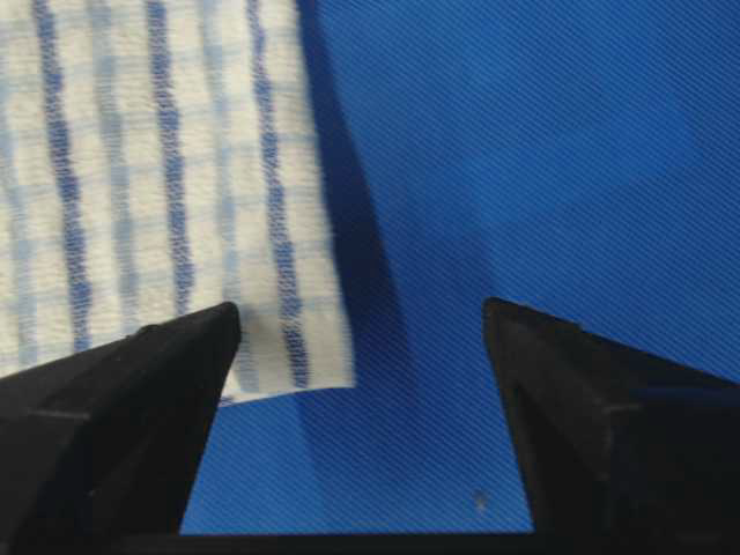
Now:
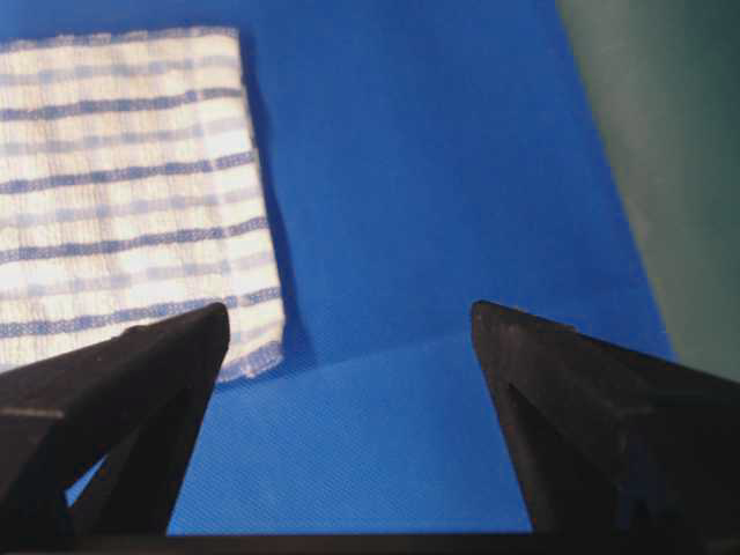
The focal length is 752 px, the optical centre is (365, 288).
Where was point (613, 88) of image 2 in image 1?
out of view
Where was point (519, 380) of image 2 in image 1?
on the gripper
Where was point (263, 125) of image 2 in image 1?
out of view
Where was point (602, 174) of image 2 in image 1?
out of view
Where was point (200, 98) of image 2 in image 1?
out of view
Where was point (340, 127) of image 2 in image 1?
out of view
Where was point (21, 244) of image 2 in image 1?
out of view
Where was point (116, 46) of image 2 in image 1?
out of view
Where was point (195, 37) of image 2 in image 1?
out of view
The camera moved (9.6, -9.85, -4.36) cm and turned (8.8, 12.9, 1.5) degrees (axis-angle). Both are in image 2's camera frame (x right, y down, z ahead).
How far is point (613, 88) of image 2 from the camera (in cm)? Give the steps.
Same point in image 1: out of view, so can't triangulate
Estimated depth ≈ 33.4 cm
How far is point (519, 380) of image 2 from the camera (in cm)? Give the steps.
Same point in image 1: it moves with the camera, so can't triangulate
Estimated depth ≈ 12.8 cm
